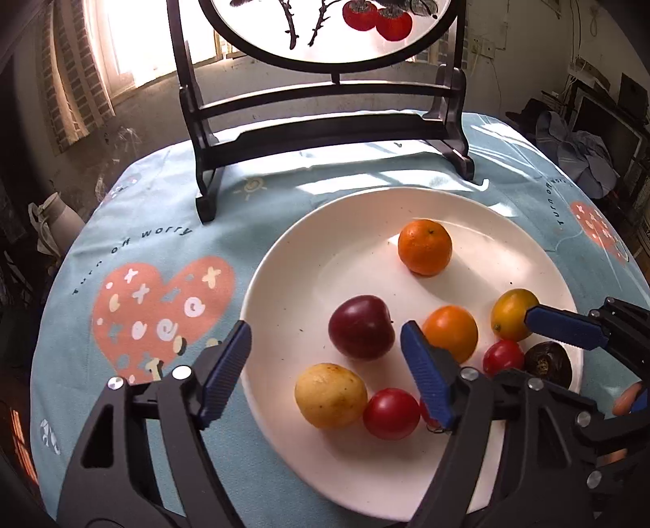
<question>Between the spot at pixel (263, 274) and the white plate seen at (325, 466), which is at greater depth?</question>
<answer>the spot at pixel (263, 274)</answer>
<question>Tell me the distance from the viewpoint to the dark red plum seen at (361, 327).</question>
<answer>12.9 centimetres</answer>
